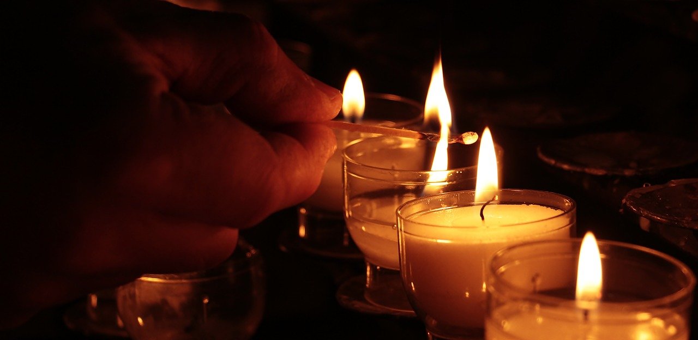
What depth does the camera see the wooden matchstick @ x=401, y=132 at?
About 15.7 in from the camera.

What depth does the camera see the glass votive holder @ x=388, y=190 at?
About 16.8 in from the camera.

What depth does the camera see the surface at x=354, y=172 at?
About 17.2 in from the camera.

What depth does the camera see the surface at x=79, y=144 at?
About 12.9 in from the camera.

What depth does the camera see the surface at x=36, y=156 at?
About 13.2 in from the camera.

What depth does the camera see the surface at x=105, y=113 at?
About 12.9 in from the camera.

